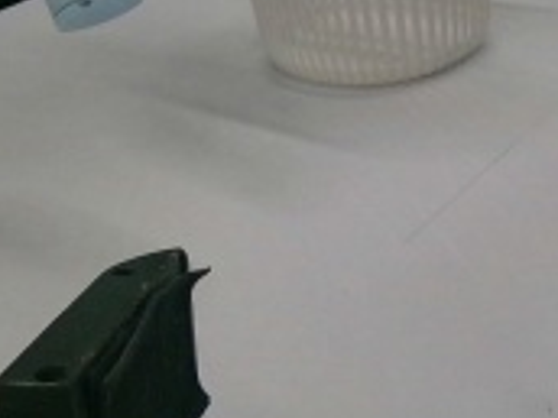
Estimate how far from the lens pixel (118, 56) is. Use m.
Pixel (118, 56) has a depth from the camera of 0.474 m.
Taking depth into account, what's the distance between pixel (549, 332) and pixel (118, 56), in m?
A straight line from pixel (549, 332) to pixel (118, 56) would be 0.359 m long.
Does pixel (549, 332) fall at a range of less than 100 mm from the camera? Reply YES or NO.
NO
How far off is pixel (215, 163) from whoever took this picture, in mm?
From where the picture was taken, pixel (215, 163) is about 319 mm away.
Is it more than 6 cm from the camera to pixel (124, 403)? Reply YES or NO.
YES
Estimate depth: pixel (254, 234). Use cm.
The estimated depth of pixel (254, 234) from the camera is 26.5 cm.
